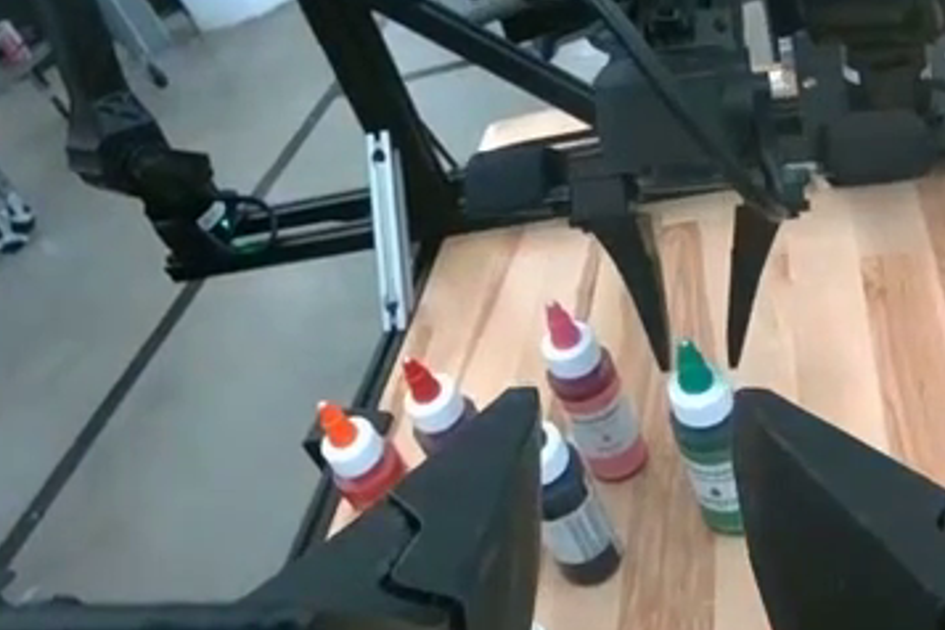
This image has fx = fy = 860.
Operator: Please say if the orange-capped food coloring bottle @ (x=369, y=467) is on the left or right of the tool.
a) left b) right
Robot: a
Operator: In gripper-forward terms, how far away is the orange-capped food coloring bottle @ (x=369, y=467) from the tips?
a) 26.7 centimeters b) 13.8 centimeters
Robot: a
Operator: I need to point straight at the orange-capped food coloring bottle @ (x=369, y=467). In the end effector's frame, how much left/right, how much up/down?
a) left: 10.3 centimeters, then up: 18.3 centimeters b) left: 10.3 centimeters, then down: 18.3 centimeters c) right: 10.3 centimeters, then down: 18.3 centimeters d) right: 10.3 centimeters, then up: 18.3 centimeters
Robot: b
